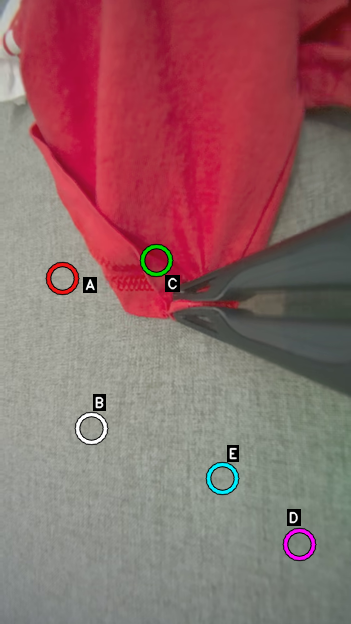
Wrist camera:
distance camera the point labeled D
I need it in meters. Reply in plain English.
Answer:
Around 0.067 m.
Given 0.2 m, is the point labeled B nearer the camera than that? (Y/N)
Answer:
Y
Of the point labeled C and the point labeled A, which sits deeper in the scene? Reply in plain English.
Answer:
The point labeled A lies farther out.
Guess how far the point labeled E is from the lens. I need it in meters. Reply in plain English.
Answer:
Maybe 0.077 m.
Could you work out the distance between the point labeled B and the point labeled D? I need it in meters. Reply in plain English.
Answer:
Roughly 0.082 m in a straight line.
